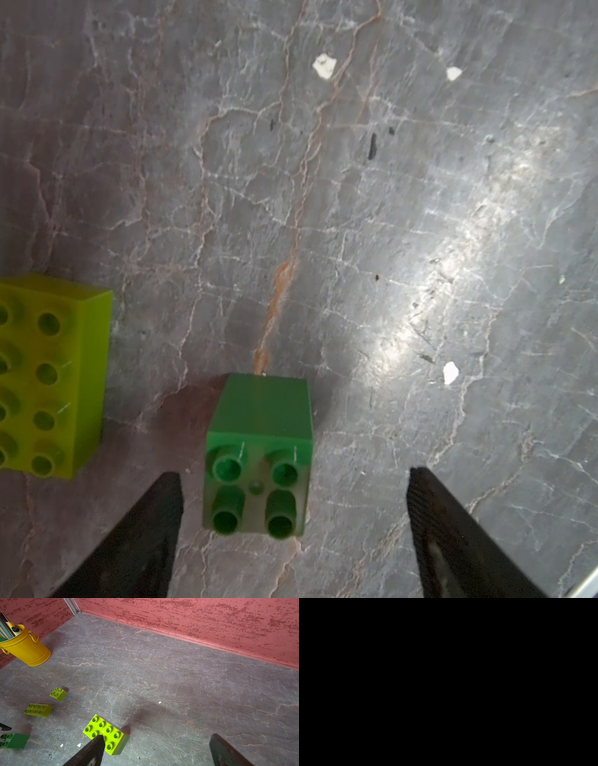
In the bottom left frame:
**Advance the TCP 50 centimetres along its approach direction: would it remain short of the lime square brick at [58, 693]?**
No

**Sideways adjustment for the lime square brick at [58, 693] in centimetres?**
31.8 centimetres to the left

